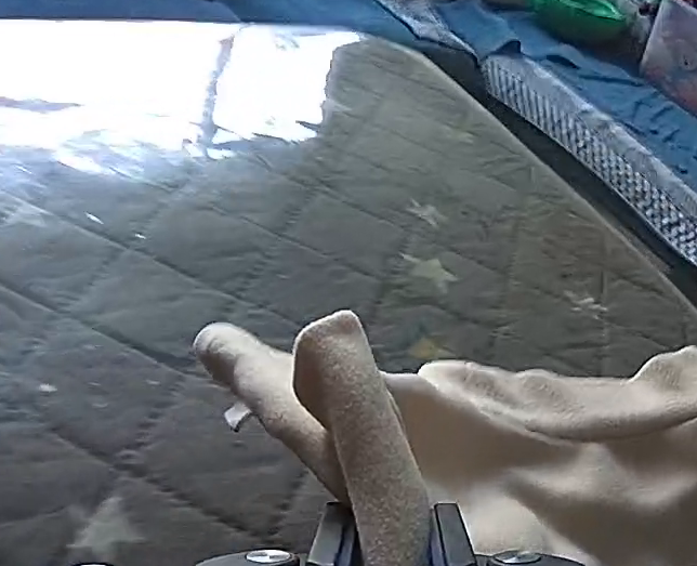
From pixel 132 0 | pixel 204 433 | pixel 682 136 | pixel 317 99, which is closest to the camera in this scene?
pixel 204 433

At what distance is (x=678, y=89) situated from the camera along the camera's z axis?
187.9 cm

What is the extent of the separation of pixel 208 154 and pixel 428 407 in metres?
0.260

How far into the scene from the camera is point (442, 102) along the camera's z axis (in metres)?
0.570

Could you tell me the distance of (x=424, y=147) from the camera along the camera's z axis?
1.643 feet

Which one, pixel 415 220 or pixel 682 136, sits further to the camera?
pixel 682 136

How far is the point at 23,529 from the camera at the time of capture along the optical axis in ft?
0.713

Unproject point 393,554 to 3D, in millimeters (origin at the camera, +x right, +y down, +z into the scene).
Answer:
(7, 45, 127)

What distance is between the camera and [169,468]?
0.252m

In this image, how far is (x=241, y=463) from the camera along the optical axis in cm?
26.3

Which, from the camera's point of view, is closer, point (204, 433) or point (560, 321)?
point (204, 433)

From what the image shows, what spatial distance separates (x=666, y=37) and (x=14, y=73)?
6.041 feet

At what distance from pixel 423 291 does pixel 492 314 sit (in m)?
0.035

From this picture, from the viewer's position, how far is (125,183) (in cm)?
37.4

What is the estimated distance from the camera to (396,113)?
0.532m

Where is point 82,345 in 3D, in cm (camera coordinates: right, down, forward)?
(-9.7, 2.2, 28.2)

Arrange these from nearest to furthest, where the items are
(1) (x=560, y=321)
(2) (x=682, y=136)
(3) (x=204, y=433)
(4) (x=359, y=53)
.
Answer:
(3) (x=204, y=433) < (1) (x=560, y=321) < (4) (x=359, y=53) < (2) (x=682, y=136)

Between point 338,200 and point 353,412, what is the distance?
280 mm

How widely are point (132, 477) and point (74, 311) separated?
0.266 feet

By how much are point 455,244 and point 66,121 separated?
216 millimetres

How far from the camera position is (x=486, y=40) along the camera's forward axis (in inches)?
71.00

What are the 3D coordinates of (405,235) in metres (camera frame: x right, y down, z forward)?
(0.029, -0.024, 0.411)

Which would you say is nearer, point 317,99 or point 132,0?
point 317,99
